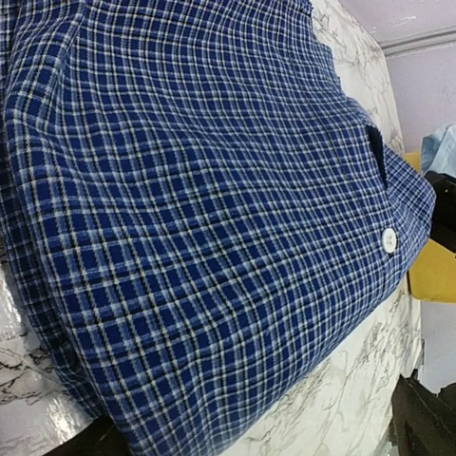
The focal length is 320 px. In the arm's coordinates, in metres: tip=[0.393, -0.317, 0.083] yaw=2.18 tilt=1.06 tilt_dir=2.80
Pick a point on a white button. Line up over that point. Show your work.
White button: at (389, 239)
Where the gripper would land: (257, 395)
Offset right in the image ≈ 0.086 m
Offset up in the image ≈ 0.056 m
Image right, in the arm's axes = (cos(yaw), sin(yaw)) = (cos(2.18), sin(2.18)) = (-0.572, 0.820)
Image up, in the arm's axes = (-sin(yaw), cos(yaw)) = (-0.820, -0.572)
Move = offset right × image right + offset up × image up = 0.086 × (-0.572, 0.820) + 0.056 × (-0.820, -0.572) = (-0.095, 0.038) m
Goal = tip + move = (0.393, -0.317) + (-0.095, 0.038) = (0.298, -0.279) m
Length of the move = √((-0.095)² + 0.038²) = 0.102 m
Lined up to begin with (within 0.02 m)? 0.102 ≥ 0.02, so no
